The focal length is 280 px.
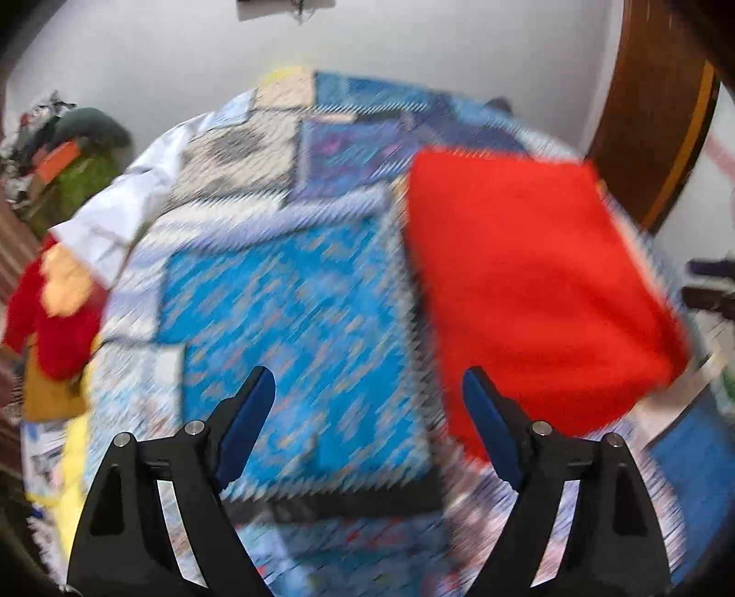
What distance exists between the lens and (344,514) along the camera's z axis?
0.16m

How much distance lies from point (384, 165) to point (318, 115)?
0.802 feet

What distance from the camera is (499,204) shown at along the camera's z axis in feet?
0.60

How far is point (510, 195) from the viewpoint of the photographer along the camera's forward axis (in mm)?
184

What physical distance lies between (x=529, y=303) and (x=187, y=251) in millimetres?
336

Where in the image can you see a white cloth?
[125, 201]

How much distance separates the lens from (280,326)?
25.0 cm

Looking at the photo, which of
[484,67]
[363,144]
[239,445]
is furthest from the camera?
[484,67]

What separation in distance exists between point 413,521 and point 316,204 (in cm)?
31.6

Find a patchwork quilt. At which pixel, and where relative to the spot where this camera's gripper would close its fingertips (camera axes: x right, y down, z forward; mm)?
[293, 294], offset (-71, -37, 138)

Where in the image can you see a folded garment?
(528, 284)

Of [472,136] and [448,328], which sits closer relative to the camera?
[448,328]

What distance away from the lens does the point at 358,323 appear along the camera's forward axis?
0.25m

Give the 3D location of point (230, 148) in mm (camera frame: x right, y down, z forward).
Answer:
(-231, -250, 391)

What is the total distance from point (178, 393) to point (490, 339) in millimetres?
241

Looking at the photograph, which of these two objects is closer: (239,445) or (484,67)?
(239,445)

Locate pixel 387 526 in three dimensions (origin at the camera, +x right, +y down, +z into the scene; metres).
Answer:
(0.015, 0.164, 0.151)

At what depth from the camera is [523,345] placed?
5.81 inches

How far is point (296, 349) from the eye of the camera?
23.7 centimetres

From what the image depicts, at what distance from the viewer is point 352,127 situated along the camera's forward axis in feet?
1.52
